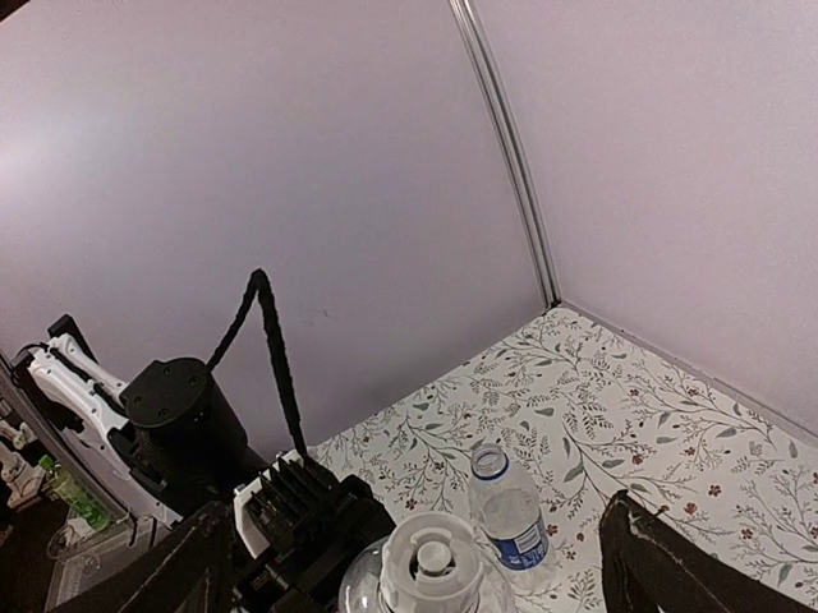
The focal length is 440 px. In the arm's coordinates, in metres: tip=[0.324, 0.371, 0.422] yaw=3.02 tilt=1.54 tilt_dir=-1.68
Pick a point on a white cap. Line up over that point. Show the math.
White cap: pixel (432, 562)
Where the gripper would land: (460, 586)
Error right in the picture ≈ -0.006 m
Error up in the picture ≈ 0.006 m
Picture right, in the arm's axes = (cos(yaw), sin(yaw)) = (cos(3.02), sin(3.02)) = (-0.993, 0.121)
Picture up, in the arm's axes = (-sin(yaw), cos(yaw)) = (-0.121, -0.993)
Move = error right × picture right + error up × picture up = -0.006 × (-0.993, 0.121) + 0.006 × (-0.121, -0.993) = (0.005, -0.007) m
Goal = tip + move = (0.324, 0.371) + (0.005, -0.007) = (0.329, 0.364) m
Length of the move = √(0.005² + (-0.007)²) = 0.009 m
Lined up before moving (within 0.02 m)? 0.009 < 0.02, so yes
